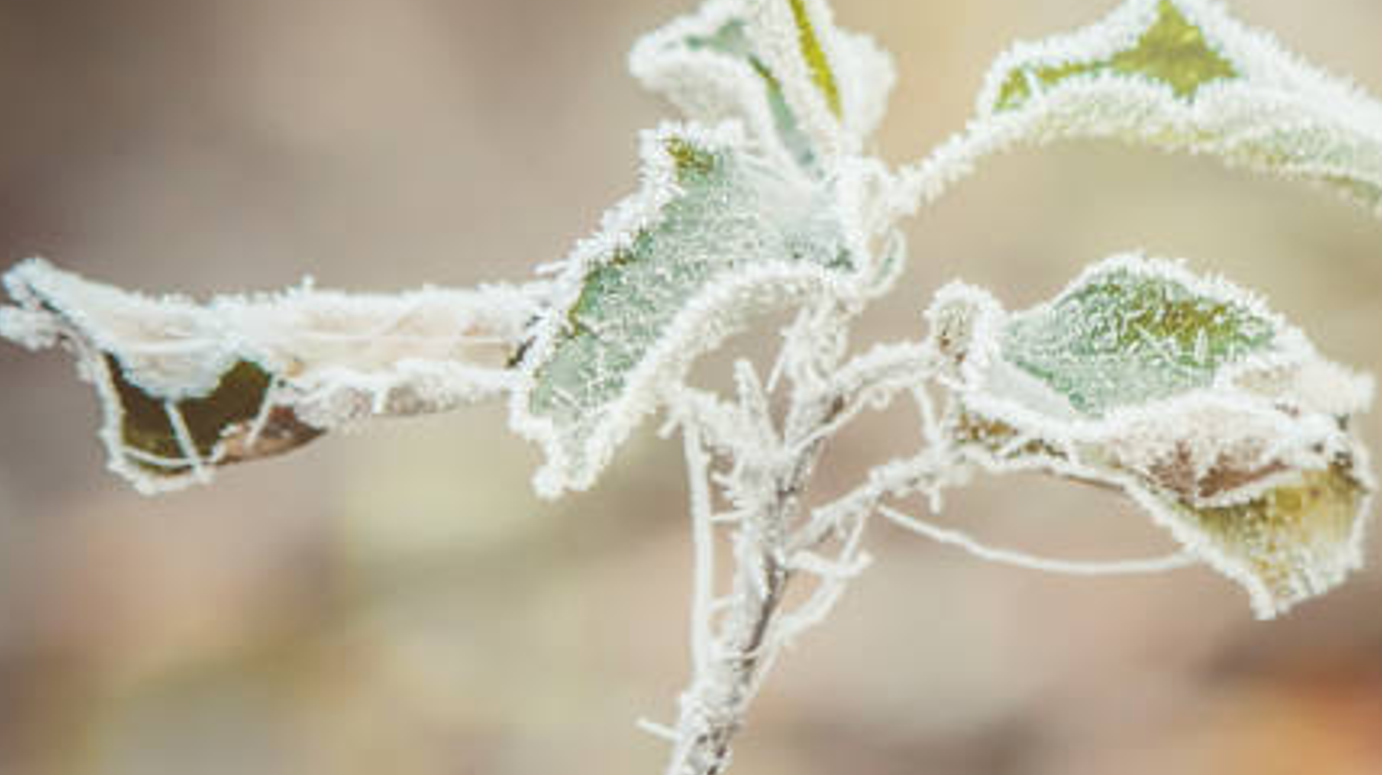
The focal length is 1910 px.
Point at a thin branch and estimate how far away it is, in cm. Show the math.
Pixel: (1038, 560)
Edge pixels: (876, 511), (1193, 563)
Apparent size = sqrt((1193 - 876)**2 + (563 - 511)**2) = 321 px
True size ~ 2.0 cm
Distance from the camera = focal length * true size / apparent size = 1910 * 2.0 / 321 = 11.9 cm
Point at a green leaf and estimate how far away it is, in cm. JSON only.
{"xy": [263, 363], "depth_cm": 11.0}
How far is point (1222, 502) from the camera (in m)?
0.105
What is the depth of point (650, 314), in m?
0.096
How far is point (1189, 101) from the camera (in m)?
0.107
